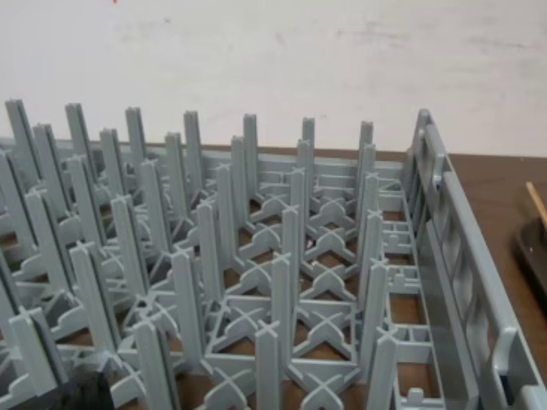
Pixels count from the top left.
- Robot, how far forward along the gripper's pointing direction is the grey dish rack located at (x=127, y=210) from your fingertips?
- 20.4 centimetres along the approach axis.
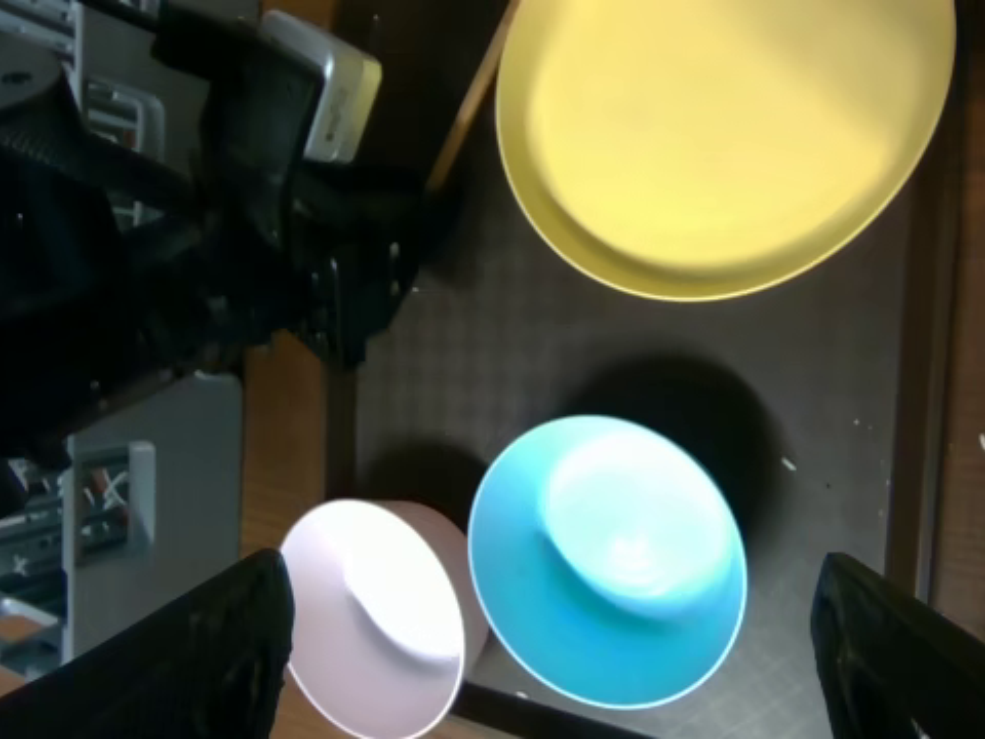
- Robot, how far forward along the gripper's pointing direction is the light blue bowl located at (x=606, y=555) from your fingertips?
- 17.9 centimetres along the approach axis.
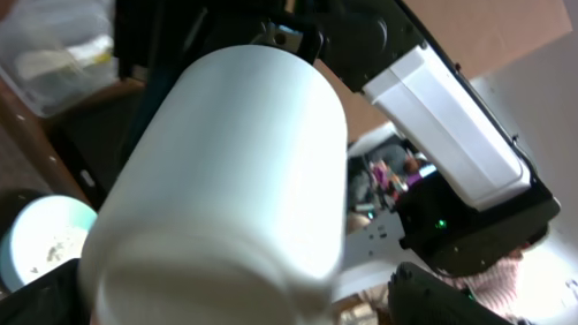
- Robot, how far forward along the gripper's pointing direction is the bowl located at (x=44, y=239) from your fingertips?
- 25.2 centimetres along the approach axis.
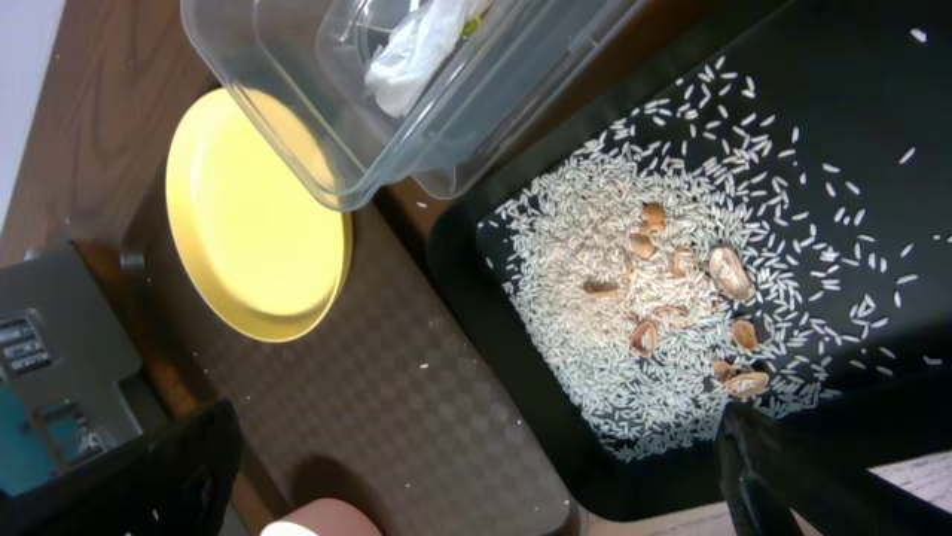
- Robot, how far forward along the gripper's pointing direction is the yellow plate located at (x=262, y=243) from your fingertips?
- 27.4 centimetres along the approach axis.
